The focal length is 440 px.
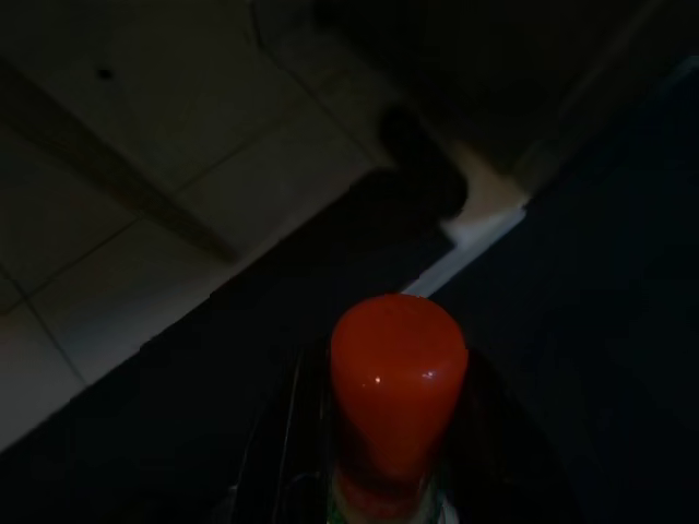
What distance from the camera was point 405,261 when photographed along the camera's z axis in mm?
592

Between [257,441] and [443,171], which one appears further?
[443,171]

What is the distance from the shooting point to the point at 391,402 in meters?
0.07

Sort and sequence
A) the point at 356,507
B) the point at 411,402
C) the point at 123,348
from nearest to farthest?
the point at 411,402 → the point at 356,507 → the point at 123,348

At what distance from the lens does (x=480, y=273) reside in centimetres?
58.6

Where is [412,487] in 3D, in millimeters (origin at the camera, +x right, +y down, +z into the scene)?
(12, 46, 87)

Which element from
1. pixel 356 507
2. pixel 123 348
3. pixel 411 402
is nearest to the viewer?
pixel 411 402

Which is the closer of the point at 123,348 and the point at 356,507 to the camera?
the point at 356,507

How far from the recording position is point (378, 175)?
63.5cm

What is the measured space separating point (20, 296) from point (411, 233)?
544 millimetres

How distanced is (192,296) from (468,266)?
1.209 ft

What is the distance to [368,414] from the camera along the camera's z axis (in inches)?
2.84

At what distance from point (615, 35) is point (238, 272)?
1.580ft

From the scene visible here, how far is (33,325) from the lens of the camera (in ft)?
1.95

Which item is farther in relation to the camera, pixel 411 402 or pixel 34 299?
pixel 34 299

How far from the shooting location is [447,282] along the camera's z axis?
0.58 m

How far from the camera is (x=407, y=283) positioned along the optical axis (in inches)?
22.92

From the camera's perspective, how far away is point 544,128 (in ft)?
1.66

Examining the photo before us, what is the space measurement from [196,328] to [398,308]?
547mm

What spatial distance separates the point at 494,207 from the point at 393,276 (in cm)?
17.2

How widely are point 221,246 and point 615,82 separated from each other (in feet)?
1.60

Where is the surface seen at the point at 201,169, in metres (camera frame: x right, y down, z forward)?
(-0.218, -0.125, 0.651)

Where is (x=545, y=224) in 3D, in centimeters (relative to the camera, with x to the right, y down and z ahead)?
(26.7, -4.2, 60.4)
